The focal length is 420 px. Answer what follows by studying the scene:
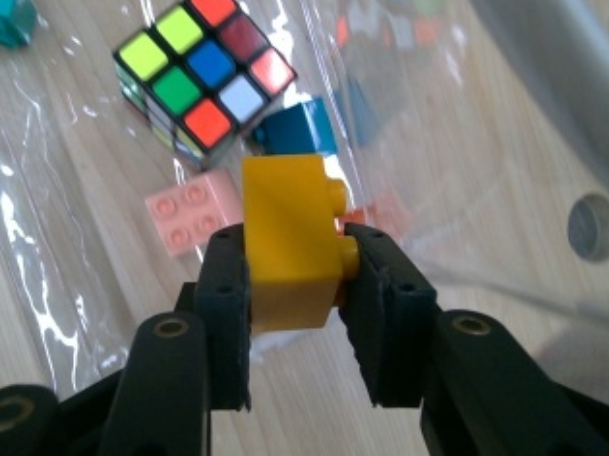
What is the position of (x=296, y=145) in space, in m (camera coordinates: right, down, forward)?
(-0.005, -0.043, 0.220)

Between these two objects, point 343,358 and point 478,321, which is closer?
point 478,321

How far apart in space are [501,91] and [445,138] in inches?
2.21

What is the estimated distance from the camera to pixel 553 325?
30.6cm

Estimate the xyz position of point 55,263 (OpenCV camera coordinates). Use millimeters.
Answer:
(-126, 18, 200)

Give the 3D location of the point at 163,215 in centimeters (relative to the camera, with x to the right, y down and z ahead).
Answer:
(-6.9, -0.6, 20.0)

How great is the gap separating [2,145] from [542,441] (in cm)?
23.6

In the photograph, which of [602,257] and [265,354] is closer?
[265,354]

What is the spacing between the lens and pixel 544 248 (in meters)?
0.305

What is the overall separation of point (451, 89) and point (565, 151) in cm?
10.0

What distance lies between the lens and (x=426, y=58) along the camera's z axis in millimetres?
276

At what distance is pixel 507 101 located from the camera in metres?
0.297

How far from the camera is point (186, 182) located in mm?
202

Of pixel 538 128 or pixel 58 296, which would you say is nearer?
pixel 58 296

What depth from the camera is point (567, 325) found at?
0.310 meters

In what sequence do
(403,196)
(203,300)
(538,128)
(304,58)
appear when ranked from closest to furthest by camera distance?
(203,300), (304,58), (403,196), (538,128)

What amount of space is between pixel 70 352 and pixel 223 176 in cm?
11.8

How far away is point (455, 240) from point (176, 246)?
177 millimetres

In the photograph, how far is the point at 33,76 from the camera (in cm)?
19.8

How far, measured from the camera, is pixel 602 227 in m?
0.323

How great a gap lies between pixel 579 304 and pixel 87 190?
329 millimetres

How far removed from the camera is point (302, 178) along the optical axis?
0.314ft

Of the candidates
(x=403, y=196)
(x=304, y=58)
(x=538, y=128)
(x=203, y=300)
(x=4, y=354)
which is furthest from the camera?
(x=538, y=128)
